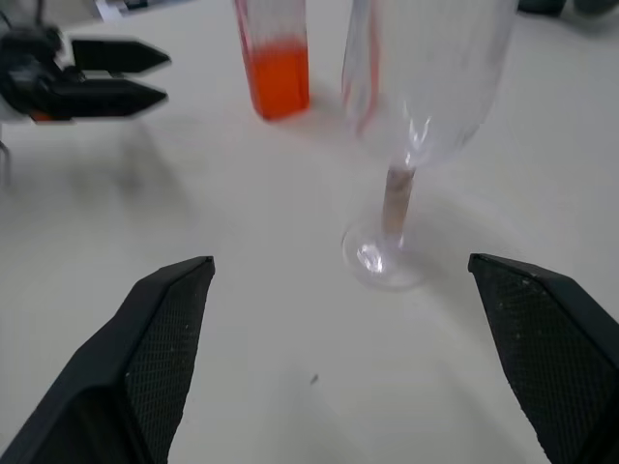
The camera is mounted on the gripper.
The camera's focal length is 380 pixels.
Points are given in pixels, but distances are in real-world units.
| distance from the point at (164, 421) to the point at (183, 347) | 15 mm |
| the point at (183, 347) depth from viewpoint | 79 mm |
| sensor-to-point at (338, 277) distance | 249 mm |
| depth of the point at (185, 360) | 79 mm |
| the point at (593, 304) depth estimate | 69 mm |
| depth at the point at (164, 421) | 68 mm |
